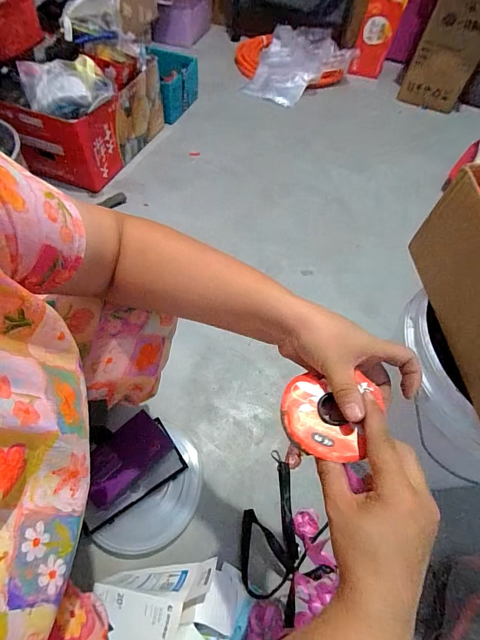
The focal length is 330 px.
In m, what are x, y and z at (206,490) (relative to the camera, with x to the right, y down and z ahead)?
(-0.071, 0.353, 0.650)

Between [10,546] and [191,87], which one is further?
[191,87]

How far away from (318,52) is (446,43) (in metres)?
0.528

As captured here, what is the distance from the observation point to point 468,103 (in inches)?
67.42

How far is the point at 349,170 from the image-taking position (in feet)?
4.386

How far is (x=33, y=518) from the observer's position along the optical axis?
20.7cm

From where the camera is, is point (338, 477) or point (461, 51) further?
point (461, 51)

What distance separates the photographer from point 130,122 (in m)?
1.165

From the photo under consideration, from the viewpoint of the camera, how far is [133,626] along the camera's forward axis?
0.434 meters

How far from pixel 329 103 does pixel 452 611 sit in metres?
1.775

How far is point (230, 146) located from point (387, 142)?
628mm

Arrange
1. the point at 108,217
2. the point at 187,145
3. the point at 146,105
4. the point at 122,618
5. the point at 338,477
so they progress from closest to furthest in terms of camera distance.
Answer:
the point at 338,477 < the point at 108,217 < the point at 122,618 < the point at 146,105 < the point at 187,145

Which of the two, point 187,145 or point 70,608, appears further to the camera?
point 187,145

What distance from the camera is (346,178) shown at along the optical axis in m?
1.305

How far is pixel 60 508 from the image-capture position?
225 mm

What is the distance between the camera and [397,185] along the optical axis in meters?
1.266

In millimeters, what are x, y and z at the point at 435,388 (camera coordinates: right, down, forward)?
(243, 89, 424)

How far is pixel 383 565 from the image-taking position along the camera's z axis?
0.209 meters

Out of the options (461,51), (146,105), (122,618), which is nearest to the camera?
(122,618)

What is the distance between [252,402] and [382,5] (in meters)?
1.884

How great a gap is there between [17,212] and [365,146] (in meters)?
1.488

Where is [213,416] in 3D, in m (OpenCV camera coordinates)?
(-0.065, 0.223, 0.729)

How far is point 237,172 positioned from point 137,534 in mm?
1198
